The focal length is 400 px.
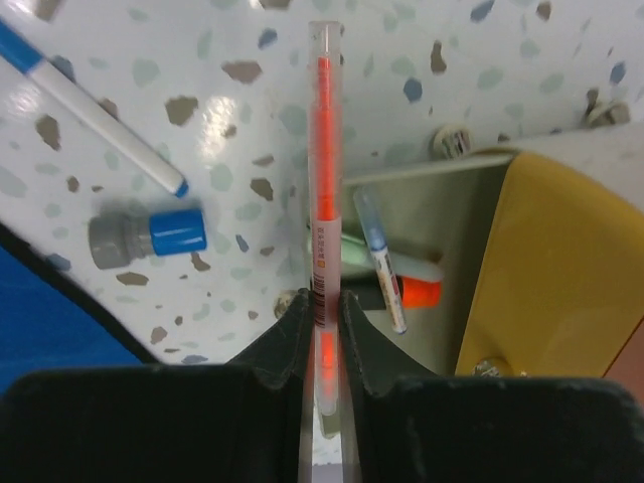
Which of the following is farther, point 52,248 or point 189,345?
point 189,345

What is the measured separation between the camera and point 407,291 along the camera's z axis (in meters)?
0.298

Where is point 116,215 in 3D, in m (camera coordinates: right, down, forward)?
(-0.129, -0.019, 0.237)

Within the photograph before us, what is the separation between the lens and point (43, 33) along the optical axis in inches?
7.19

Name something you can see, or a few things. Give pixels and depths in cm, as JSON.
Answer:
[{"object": "orange core", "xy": [324, 151], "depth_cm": 11.7}]

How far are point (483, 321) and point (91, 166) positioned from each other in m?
0.241

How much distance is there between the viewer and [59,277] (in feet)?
0.846

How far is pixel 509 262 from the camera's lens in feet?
0.630

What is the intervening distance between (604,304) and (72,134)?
0.262 meters

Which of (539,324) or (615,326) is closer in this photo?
(615,326)

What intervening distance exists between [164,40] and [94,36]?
3.2 cm

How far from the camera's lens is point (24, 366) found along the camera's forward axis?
29.2 cm

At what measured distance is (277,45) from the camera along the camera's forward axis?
0.694 feet

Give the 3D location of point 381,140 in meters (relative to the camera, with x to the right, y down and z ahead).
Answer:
(0.034, -0.071, 0.262)

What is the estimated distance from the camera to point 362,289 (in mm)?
295

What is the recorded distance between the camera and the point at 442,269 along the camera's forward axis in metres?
0.319

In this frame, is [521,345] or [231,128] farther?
[231,128]

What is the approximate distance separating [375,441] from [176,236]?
0.710ft
